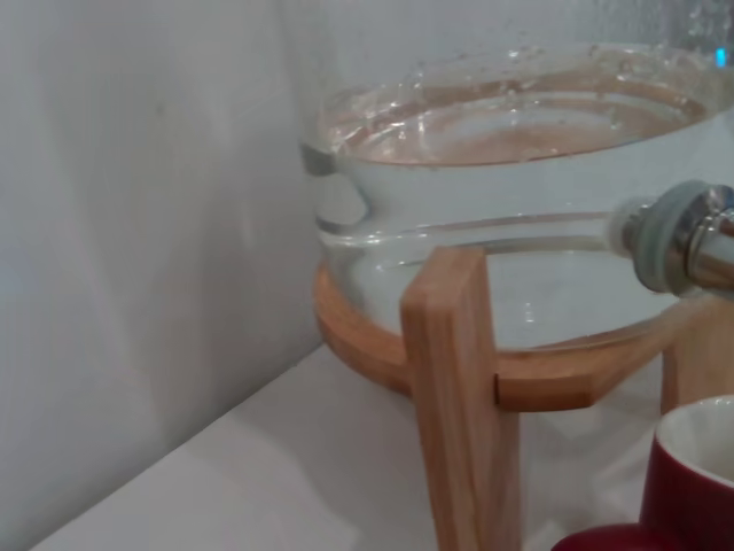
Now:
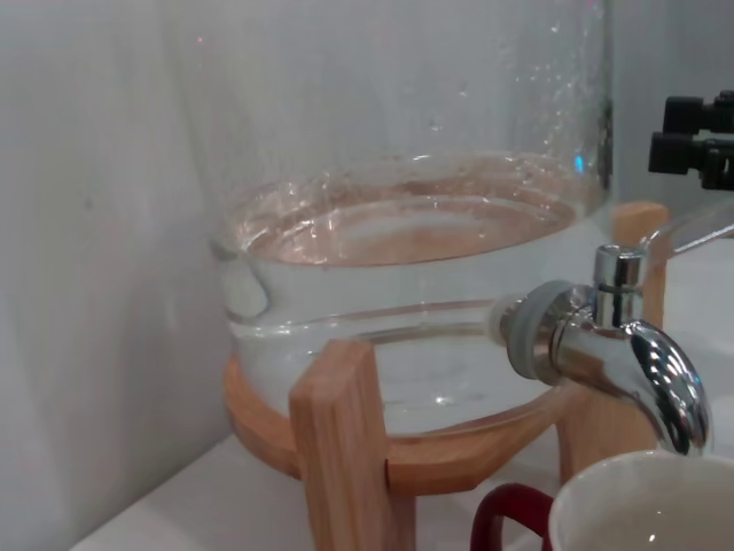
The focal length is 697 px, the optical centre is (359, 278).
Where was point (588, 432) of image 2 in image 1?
[699, 352]
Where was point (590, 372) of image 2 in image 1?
[730, 281]
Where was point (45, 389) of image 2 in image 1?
[133, 303]
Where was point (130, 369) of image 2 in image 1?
[213, 285]
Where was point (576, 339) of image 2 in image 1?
[716, 245]
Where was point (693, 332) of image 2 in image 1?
out of view
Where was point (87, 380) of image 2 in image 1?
[173, 295]
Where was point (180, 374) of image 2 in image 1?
[262, 292]
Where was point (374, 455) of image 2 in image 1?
[485, 368]
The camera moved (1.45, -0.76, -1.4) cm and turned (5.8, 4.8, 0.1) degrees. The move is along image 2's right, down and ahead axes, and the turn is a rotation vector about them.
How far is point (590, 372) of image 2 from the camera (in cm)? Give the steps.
Same point in image 1: (730, 281)
Lens distortion: small
With the camera's turn undone = (730, 281) rotated by (-5.8, -4.8, -0.1) degrees = (660, 350)
Shift in x = 660 − 590 = 70 px
Pixels from centre = 660 − 359 = 301 px
Depth = (focal length × move right − pixels from centre × move ahead) ÷ shift = (697 × 1.45 − 301 × (-1.4)) ÷ 70 = (1010.65 − (-421.4)) ÷ 70 = 1432.05 ÷ 70 = 20.5 cm
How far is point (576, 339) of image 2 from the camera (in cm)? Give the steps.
Same point in image 1: (716, 245)
Lens distortion: small
With the camera's turn undone = (716, 245) rotated by (-5.8, -4.8, -0.1) degrees = (645, 315)
Shift in x = 645 − 576 = 69 px
Pixels from centre = 645 − 359 = 286 px
Depth = (focal length × move right − pixels from centre × move ahead) ÷ shift = (697 × 1.45 − 286 × (-1.4)) ÷ 69 = (1010.65 − (-400.4)) ÷ 69 = 1411.05 ÷ 69 = 20.4 cm
